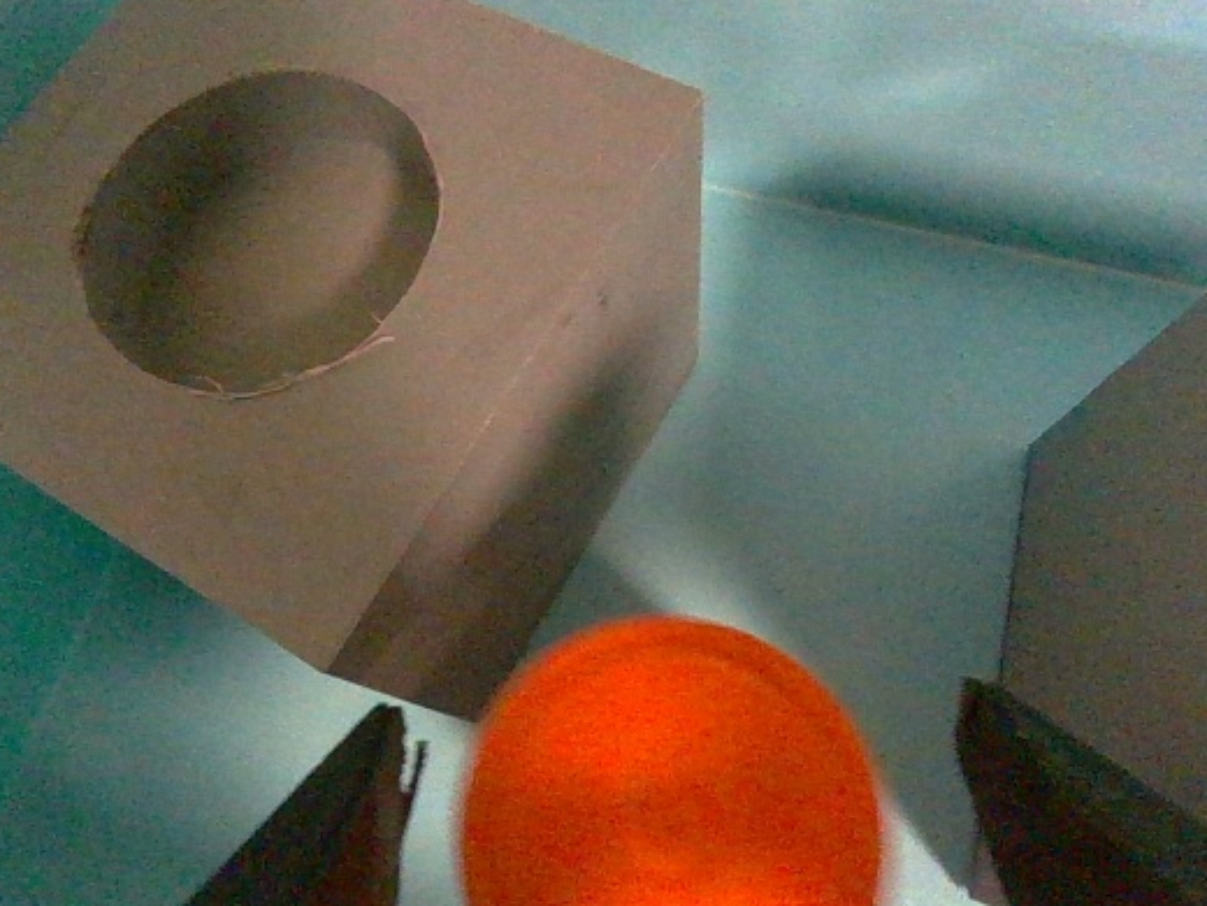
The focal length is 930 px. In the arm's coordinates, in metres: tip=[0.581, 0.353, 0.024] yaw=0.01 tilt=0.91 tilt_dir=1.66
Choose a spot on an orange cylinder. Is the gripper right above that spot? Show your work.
Orange cylinder: pixel (665, 830)
Where the gripper would land: (640, 716)
Offset right in the image ~ 0.002 m
Offset up in the image ~ -0.012 m
Image right, in the arm's axes = (cos(yaw), sin(yaw)) = (cos(0.01), sin(0.01)) = (1.000, 0.010)
Image up, in the arm's axes = (-sin(yaw), cos(yaw)) = (-0.010, 1.000)
Move = offset right * image right + offset up * image up = 0.002 * (1.000, 0.010) + (-0.012) * (-0.010, 1.000) = (0.002, -0.012) m
Goal = tip + move = (0.581, 0.353) + (0.002, -0.012) = (0.583, 0.341) m
Distance to move = sqrt(0.002**2 + (-0.012)**2) = 0.012 m
Lined up (within 0.02 m)? 0.012 < 0.02, so yes
